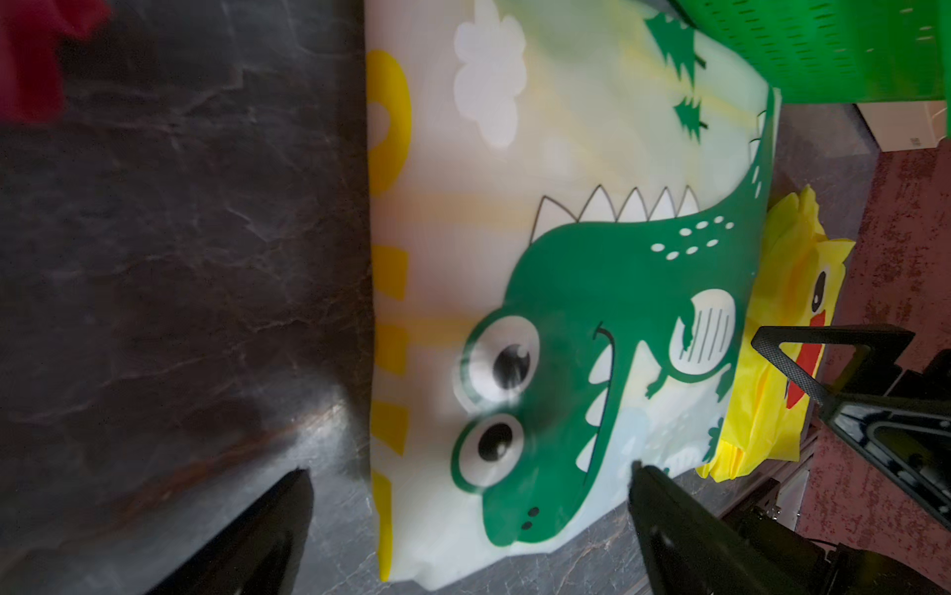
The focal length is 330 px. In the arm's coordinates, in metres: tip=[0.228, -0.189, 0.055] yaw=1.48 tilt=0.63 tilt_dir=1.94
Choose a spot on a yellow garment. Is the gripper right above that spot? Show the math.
Yellow garment: at (800, 275)
Going straight down, the gripper lands at: (464, 473)
Gap right in the image: about 0.342 m
Gap up in the image: about 0.023 m
Image right, in the arm's axes = (cos(yaw), sin(yaw)) = (cos(1.48), sin(1.48)) = (0.091, 0.996)
Image up, in the arm's axes = (-sin(yaw), cos(yaw)) = (-0.996, 0.091)
Move = gap right * image right + gap up * image up = 0.342 * (0.091, 0.996) + 0.023 * (-0.996, 0.091) = (0.008, 0.343) m
Target = tip + move = (0.228, -0.189) + (0.008, 0.343) = (0.236, 0.154) m
Distance to move = sqrt(0.008^2 + 0.343^2) = 0.343 m
Lined up (within 0.02 m)? 0.343 >= 0.02, so no
